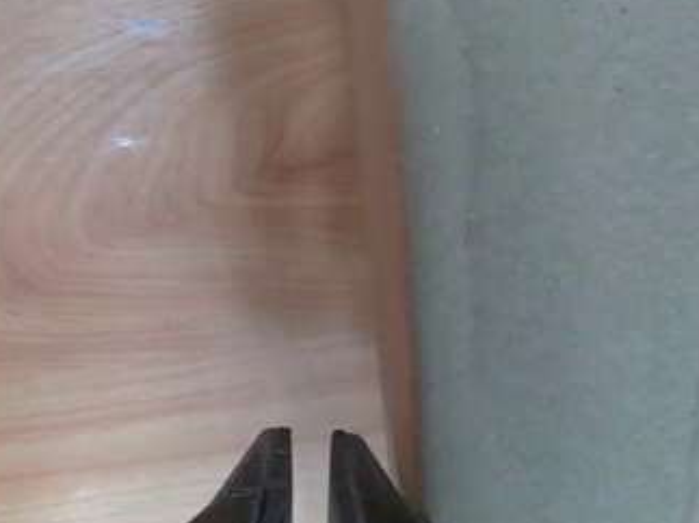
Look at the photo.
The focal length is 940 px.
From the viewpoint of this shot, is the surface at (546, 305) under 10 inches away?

yep

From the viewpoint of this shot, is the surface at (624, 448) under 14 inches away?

yep

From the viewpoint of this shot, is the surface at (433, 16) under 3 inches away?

nope

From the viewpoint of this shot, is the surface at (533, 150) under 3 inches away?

nope

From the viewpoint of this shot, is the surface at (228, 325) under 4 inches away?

nope

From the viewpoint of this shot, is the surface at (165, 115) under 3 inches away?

nope

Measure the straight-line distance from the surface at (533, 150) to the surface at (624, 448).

~2.4 inches

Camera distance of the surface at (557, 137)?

~6.0 inches

